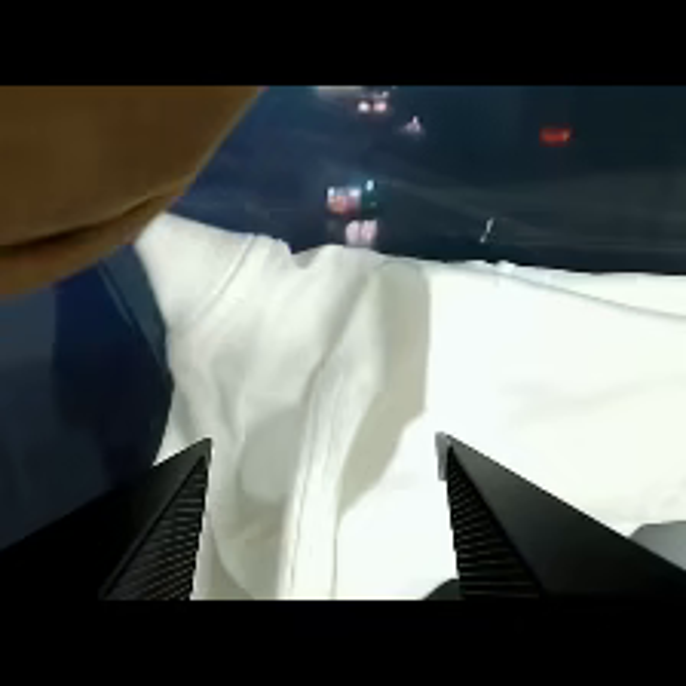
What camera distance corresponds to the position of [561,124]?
9.23 inches

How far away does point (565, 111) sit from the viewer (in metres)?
0.232

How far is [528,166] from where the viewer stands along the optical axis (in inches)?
9.43

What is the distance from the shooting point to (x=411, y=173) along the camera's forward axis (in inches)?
9.03

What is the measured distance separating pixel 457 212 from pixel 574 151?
43 mm

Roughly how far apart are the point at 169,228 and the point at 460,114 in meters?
0.094

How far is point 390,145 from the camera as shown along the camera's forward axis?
222 mm

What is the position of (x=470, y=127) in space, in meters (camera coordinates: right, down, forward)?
(0.046, -0.070, 0.226)

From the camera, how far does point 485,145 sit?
23.1 centimetres

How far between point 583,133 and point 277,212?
0.104 metres

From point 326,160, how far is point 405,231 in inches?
1.47

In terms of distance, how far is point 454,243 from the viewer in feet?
0.812

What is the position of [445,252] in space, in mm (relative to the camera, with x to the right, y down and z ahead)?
(43, -35, 249)

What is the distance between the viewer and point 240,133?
208 mm

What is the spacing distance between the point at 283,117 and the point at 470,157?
62 mm

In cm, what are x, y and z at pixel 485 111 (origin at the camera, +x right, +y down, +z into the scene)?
(5.1, -7.4, 22.5)

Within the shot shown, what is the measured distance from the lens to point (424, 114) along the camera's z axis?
0.721 ft
